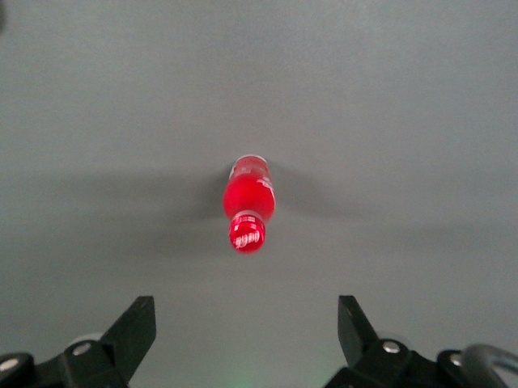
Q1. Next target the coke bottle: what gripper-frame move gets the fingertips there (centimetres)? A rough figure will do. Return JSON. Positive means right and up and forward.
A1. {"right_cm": -1, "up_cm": 4, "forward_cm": 10}

